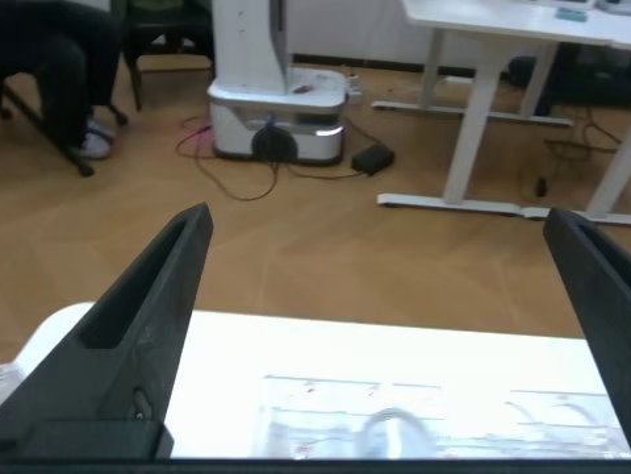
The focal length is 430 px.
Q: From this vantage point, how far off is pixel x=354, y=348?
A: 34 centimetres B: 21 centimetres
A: A
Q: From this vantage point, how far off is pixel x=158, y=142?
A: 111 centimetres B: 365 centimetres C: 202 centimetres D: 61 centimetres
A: C
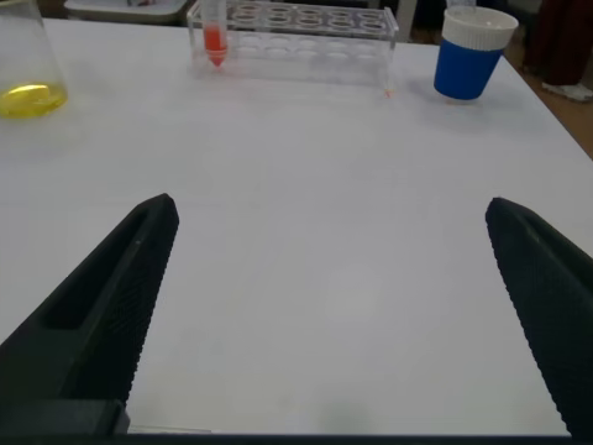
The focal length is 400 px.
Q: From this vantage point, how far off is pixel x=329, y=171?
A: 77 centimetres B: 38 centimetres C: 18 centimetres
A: B
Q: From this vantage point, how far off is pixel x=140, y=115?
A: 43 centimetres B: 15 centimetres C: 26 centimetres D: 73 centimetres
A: A
